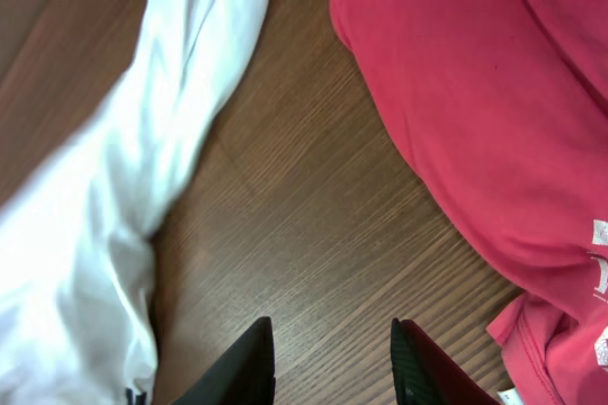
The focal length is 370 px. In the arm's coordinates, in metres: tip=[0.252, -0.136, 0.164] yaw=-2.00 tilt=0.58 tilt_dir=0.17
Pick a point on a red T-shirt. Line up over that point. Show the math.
Red T-shirt: at (538, 93)
Where the gripper would land: (427, 260)
Gap right in the picture ≈ 0.068 m
Gap up in the picture ≈ 0.104 m
Picture right, in the arm's axes = (cos(yaw), sin(yaw)) = (cos(-2.00), sin(-2.00)) = (-0.416, -0.909)
Picture up, in the arm's axes = (-sin(yaw), cos(yaw)) = (0.909, -0.416)
Move = gap right × picture right + gap up × picture up = 0.068 × (-0.416, -0.909) + 0.104 × (0.909, -0.416) = (0.066, -0.105) m
Target = tip + move = (0.252, -0.136) + (0.066, -0.105) = (0.318, -0.241) m
Length of the move = √(0.066² + (-0.105)²) = 0.124 m
Lined up before the move (within 0.02 m)? 0.124 ≥ 0.02, so no
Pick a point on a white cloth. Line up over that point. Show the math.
White cloth: at (70, 349)
Where the gripper would land: (427, 260)
Gap right in the picture ≈ -0.348 m
Gap up in the picture ≈ -0.104 m
Picture right, in the arm's axes = (cos(yaw), sin(yaw)) = (cos(-2.00), sin(-2.00)) = (-0.416, -0.909)
Picture up, in the arm's axes = (-sin(yaw), cos(yaw)) = (0.909, -0.416)
Move = gap right × picture right + gap up × picture up = -0.348 × (-0.416, -0.909) + (-0.104) × (0.909, -0.416) = (0.050, 0.360) m
Target = tip + move = (0.252, -0.136) + (0.050, 0.360) = (0.302, 0.224) m
Length of the move = √(0.050² + 0.360²) = 0.363 m
Lined up before the move (within 0.02 m)? 0.363 ≥ 0.02, so no
